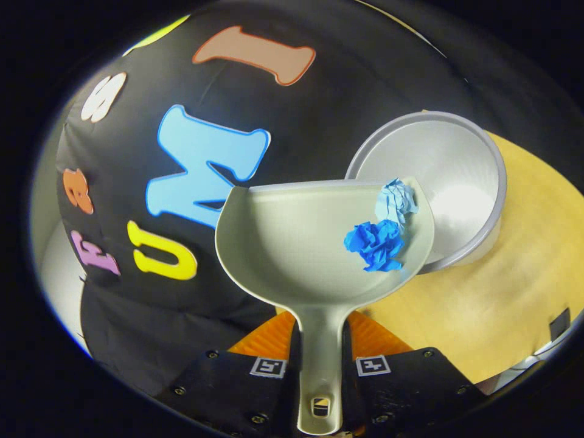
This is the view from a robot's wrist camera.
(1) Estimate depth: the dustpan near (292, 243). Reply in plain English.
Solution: Judging by eye, the dustpan near (292, 243) is 0.178 m from the camera.
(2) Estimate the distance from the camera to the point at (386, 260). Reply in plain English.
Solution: The point at (386, 260) is at a depth of 0.141 m.
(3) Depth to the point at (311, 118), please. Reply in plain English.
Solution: Seen from the camera, the point at (311, 118) lies at a depth of 0.363 m.
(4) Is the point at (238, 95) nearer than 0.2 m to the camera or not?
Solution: No.
